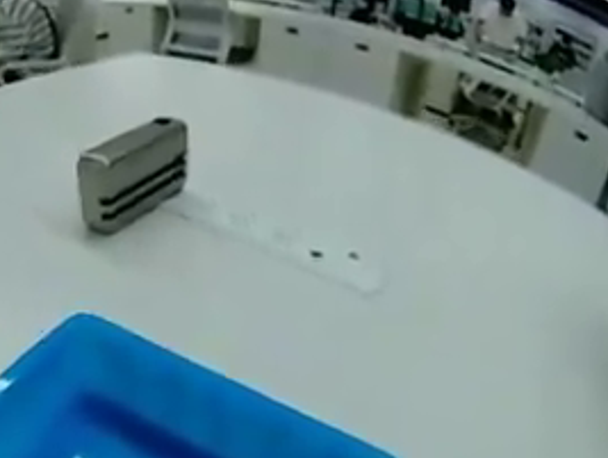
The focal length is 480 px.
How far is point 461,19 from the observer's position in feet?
15.62

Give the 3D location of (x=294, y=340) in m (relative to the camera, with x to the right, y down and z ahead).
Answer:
(-0.005, 0.070, 0.299)

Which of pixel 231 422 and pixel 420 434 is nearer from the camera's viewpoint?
pixel 231 422

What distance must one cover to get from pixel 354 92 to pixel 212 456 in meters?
2.46

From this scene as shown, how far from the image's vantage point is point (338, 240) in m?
0.42

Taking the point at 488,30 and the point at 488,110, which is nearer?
the point at 488,110

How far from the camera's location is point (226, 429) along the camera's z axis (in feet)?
0.64

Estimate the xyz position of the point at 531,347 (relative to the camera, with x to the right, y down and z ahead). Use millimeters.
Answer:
(193, 83, 359)

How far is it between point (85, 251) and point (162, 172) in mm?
100

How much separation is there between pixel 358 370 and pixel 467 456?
8.8 centimetres

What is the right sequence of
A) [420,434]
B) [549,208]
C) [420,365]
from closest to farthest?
[420,434] < [420,365] < [549,208]

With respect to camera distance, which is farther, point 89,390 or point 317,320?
point 317,320

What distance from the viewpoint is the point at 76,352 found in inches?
7.84

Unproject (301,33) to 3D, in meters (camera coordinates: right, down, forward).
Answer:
(0.048, -1.054, 2.463)

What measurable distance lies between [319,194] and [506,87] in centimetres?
234.3

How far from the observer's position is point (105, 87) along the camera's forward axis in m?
0.73

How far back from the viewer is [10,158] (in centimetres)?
45.6

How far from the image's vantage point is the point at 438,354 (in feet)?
1.05

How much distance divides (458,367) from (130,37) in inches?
124.48

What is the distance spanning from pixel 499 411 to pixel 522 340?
93mm

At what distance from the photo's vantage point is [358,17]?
5.30 m

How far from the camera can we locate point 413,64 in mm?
2657

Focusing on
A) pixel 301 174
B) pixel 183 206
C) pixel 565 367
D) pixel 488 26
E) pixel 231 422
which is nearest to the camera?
pixel 231 422
